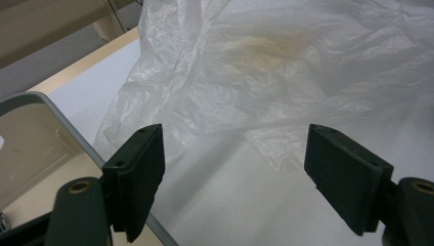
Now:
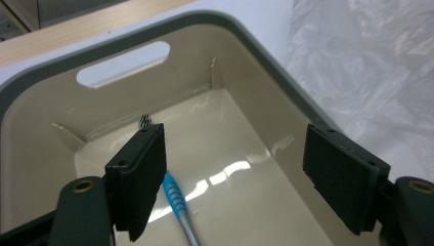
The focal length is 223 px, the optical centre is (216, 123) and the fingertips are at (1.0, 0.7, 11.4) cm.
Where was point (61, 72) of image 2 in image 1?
out of view
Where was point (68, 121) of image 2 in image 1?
out of view
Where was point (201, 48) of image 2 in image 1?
[36, 125]
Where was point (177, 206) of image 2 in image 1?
out of view
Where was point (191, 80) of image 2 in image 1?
[48, 155]
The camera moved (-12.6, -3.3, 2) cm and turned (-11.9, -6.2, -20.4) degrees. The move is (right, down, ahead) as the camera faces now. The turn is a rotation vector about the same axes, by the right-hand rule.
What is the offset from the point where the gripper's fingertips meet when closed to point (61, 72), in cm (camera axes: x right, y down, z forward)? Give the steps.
In image 1: out of view, so can't triangulate
Estimated depth ≈ 17.6 cm
Right of the camera ≈ -12.4 cm
Down from the camera ≈ -4.1 cm
Offset = (right, down, depth) − fingertips = (-12.4, -4.1, 17.6) − (1.0, 0.7, 11.4) = (-13.4, -4.8, 6.2) cm
Would closing now pinch that exact spot? no
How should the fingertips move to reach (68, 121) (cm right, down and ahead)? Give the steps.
In image 1: out of view, so can't triangulate
Estimated depth ≈ 20.3 cm
Right of the camera ≈ -13.7 cm
Down from the camera ≈ -0.2 cm
Offset = (right, down, depth) − fingertips = (-13.7, -0.2, 20.3) − (1.0, 0.7, 11.4) = (-14.7, -0.9, 8.9) cm
Would closing now pinch that exact spot? no
